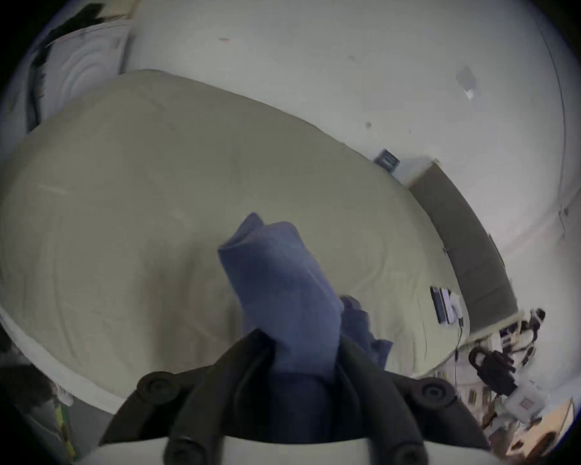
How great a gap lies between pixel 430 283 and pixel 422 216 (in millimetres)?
512

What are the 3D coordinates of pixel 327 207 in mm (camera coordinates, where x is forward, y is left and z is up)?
(486, -98, 67)

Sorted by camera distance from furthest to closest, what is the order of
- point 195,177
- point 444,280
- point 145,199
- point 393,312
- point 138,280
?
point 444,280 → point 393,312 → point 195,177 → point 145,199 → point 138,280

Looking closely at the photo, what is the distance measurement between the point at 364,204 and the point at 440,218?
2.261 feet

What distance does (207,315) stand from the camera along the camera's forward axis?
8.68 inches

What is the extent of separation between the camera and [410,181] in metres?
1.17

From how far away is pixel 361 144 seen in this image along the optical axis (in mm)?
1051

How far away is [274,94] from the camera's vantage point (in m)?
0.82

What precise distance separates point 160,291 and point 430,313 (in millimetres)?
730

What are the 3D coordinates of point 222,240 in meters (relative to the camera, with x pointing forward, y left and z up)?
(0.294, 0.112, -0.012)

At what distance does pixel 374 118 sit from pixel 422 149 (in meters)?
0.46

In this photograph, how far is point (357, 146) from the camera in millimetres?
1066

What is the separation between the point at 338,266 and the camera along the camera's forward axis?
15.16 inches

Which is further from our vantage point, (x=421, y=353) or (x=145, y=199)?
(x=421, y=353)

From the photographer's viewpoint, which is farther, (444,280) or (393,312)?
(444,280)

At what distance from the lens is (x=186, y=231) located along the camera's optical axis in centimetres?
27.0

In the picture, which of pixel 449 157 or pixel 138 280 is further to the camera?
pixel 449 157

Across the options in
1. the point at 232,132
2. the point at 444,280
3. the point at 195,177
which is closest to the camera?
the point at 195,177

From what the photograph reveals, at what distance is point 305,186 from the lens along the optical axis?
0.50m

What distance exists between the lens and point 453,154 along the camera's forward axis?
3.262 ft

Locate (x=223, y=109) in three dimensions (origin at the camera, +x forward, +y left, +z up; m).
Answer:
(0.571, 0.254, 0.461)

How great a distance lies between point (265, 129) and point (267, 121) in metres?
0.09

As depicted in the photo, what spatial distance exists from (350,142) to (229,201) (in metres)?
1.00
